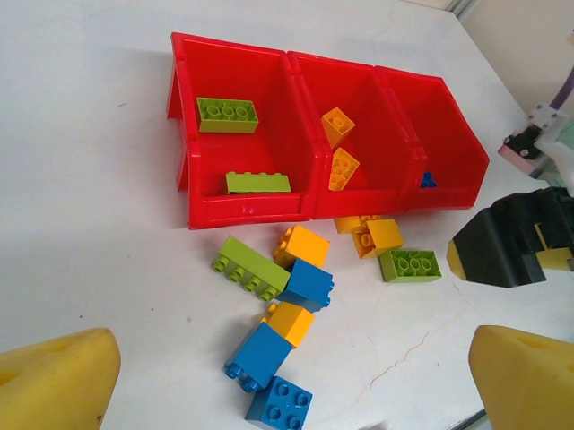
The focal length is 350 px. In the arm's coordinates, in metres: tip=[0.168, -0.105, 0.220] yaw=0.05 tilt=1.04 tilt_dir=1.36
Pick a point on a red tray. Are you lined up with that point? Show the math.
Red tray: at (243, 214)
Going straight down, the gripper lands at: (184, 395)
Offset right in the image ≈ 0.027 m
Offset up in the image ≈ 0.142 m
Image right, in the arm's axes = (cos(yaw), sin(yaw)) = (cos(0.05), sin(0.05)) = (0.999, 0.050)
Image up, in the arm's axes = (-sin(yaw), cos(yaw)) = (-0.050, 0.999)
Move = offset right * image right + offset up * image up = 0.027 * (0.999, 0.050) + 0.142 * (-0.050, 0.999) = (0.020, 0.143) m
Goal = tip + move = (0.168, -0.105) + (0.020, 0.143) = (0.188, 0.038) m
Length of the move = sqrt(0.020^2 + 0.143^2) = 0.144 m
Lined up (within 0.02 m)? 0.144 >= 0.02, so no
